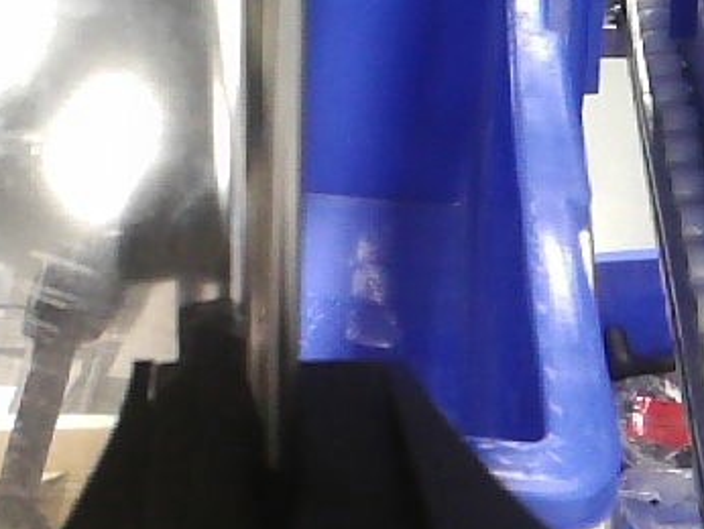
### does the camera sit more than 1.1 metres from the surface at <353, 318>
No.

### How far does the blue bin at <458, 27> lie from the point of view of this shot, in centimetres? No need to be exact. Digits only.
53

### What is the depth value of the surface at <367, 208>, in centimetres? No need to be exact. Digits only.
63

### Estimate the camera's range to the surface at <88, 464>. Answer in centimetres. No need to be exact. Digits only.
18

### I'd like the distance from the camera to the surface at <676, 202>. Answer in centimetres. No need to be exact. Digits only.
61

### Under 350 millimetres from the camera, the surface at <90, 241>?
Yes.

